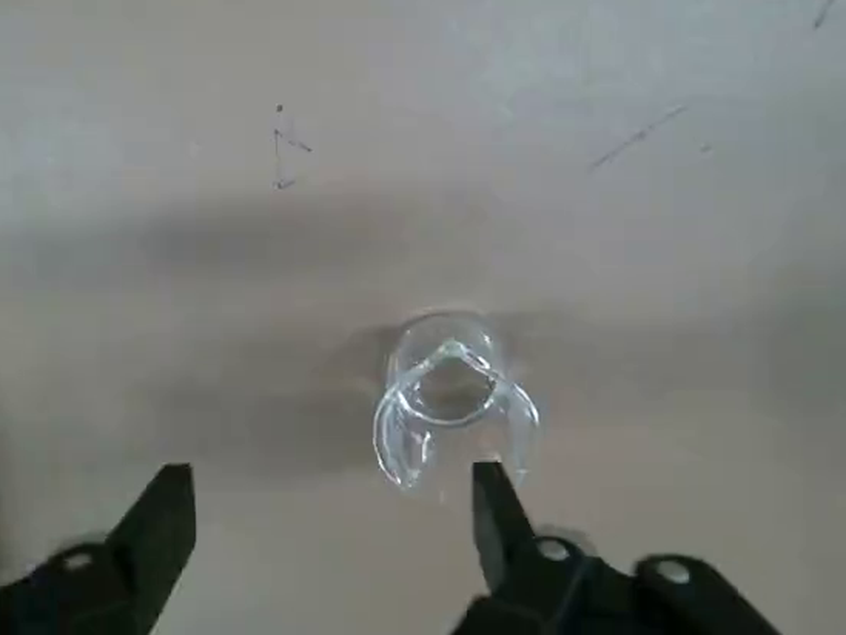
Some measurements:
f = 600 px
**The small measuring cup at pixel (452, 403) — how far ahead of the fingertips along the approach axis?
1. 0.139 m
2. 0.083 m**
2

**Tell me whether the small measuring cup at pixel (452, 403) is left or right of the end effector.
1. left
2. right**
2

